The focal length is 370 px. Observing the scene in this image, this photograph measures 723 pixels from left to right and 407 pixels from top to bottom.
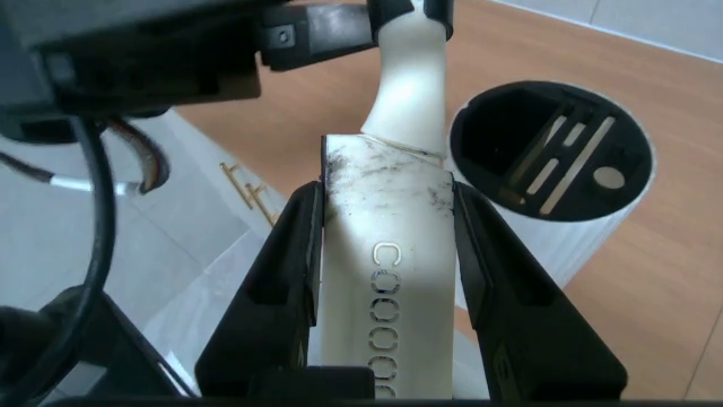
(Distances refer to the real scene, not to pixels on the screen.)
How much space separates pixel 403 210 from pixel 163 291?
134.2cm

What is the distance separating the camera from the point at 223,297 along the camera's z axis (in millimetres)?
1326

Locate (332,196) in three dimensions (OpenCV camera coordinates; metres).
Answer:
(-0.009, -0.002, 0.129)

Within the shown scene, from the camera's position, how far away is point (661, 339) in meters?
0.348

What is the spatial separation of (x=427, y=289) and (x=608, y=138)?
0.760 ft

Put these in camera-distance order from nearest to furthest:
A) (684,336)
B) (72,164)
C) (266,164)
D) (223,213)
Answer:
(684,336) < (266,164) < (72,164) < (223,213)

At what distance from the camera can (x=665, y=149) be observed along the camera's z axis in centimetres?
47.3

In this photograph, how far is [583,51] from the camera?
24.08 inches

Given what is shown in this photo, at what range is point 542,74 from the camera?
0.591 metres

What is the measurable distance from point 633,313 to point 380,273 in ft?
1.228

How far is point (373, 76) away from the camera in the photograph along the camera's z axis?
0.654 m

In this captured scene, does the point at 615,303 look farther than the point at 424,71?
Yes

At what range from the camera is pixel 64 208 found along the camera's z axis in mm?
886

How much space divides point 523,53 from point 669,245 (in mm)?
386

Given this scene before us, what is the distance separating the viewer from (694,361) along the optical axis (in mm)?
335

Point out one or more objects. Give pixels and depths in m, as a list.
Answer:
- tilted white slotted spatula [389, 295]: 0.119 m

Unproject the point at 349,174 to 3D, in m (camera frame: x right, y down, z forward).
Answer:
(-0.003, -0.009, 0.130)

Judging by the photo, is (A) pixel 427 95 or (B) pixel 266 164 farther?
(B) pixel 266 164
